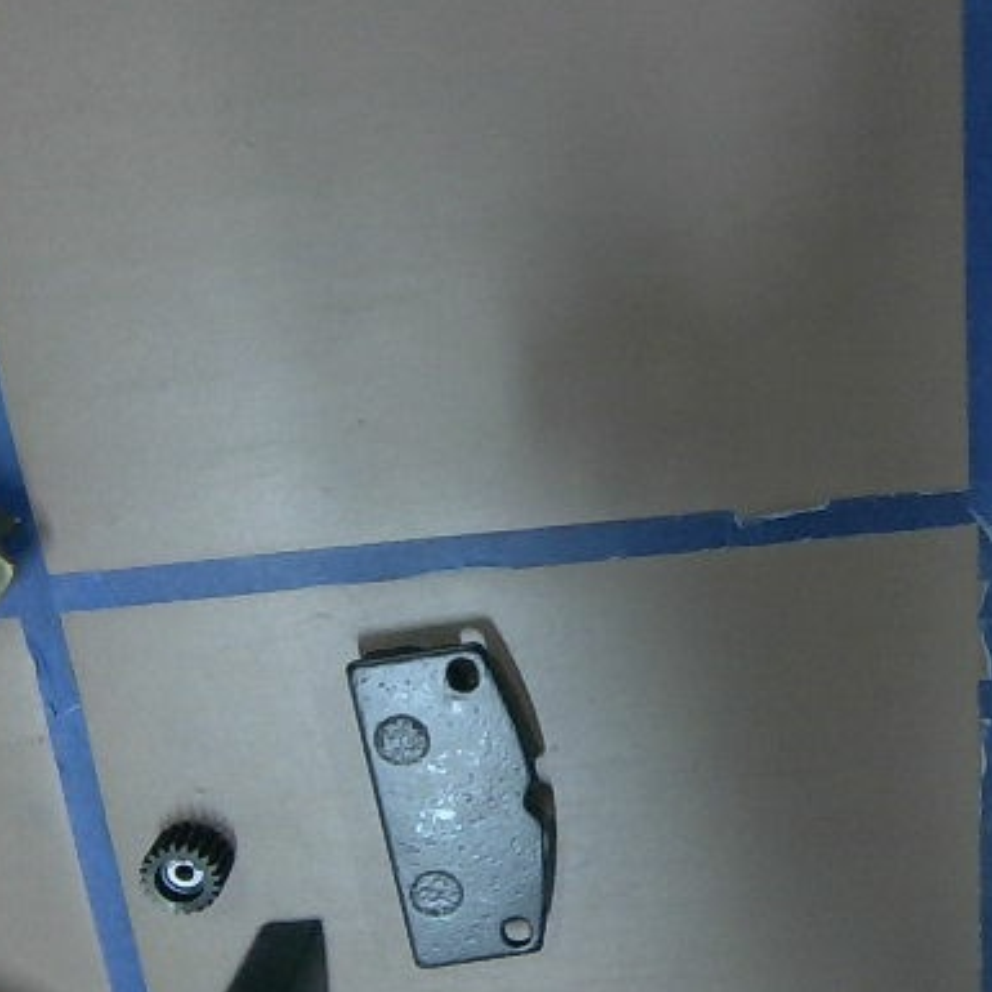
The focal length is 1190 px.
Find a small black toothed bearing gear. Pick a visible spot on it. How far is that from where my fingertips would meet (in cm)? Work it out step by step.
Where the fingertips would meet: pixel (684, 938), depth: about 16.0 cm
Small black toothed bearing gear: pixel (191, 854), depth: about 30.9 cm
Ahead = object depth - fingertip depth = 30.9 - 16.0 = 14.9 cm
Right of the fingertips: about -11.6 cm
Down from the fingertips: about 3.2 cm
Distance = sqrt(ahead^2 + right^2 + down^2) = sqrt(14.9^2 + (-11.6)^2 + 3.2^2) = 19.2 cm
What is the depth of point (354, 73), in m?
0.265
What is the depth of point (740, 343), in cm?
28.3
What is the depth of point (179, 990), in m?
0.335
